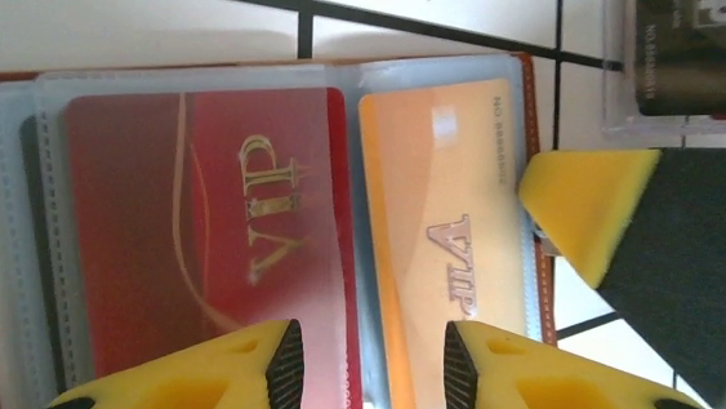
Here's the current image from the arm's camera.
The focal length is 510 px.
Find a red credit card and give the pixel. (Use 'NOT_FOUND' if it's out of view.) (203, 258)
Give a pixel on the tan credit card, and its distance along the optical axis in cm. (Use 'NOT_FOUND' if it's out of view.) (448, 258), 13.2 cm
